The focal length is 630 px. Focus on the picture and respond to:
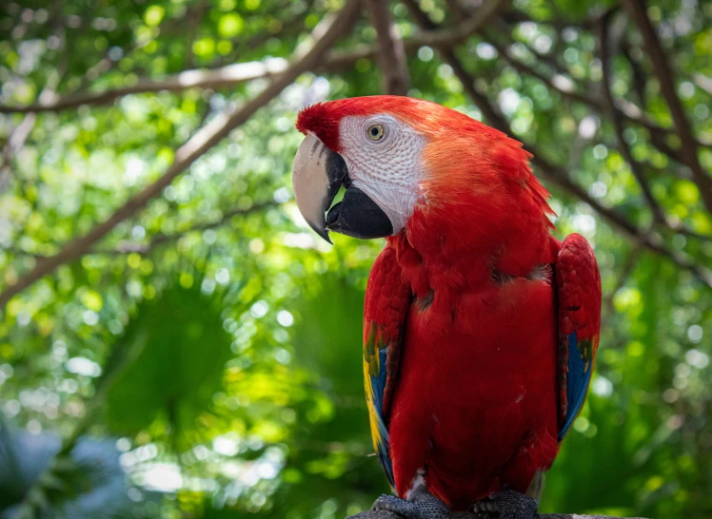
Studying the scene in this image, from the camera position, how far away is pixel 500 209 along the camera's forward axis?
122 cm

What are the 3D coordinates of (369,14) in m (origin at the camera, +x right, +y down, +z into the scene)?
(0.05, -0.80, 2.07)

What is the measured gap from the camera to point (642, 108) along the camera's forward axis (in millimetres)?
3418

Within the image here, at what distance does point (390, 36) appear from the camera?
6.77 ft

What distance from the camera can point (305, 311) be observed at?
7.49 feet

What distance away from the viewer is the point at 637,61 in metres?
3.67

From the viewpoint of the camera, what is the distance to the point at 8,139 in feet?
10.1

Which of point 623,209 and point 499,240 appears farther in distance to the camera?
point 623,209

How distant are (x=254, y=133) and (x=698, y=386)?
2945 millimetres

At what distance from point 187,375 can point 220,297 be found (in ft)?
0.92

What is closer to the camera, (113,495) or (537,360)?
(537,360)

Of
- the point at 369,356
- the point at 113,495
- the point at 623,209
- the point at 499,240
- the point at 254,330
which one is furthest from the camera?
the point at 623,209

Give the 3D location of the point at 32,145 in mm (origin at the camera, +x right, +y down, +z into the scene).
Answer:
(-1874, -659, 3670)

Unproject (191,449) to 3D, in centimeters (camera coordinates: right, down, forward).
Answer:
(-59, 68, 227)

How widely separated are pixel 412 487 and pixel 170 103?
3.34 m

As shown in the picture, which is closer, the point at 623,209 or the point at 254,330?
the point at 254,330

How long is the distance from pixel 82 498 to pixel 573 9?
210 cm

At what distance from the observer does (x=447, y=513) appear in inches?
52.1

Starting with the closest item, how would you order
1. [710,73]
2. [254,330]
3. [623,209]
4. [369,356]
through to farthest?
[369,356] → [254,330] → [623,209] → [710,73]

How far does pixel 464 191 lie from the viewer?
3.92 feet

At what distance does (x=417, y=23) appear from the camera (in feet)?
8.86

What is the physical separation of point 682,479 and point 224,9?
10.1 ft

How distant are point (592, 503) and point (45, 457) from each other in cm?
172
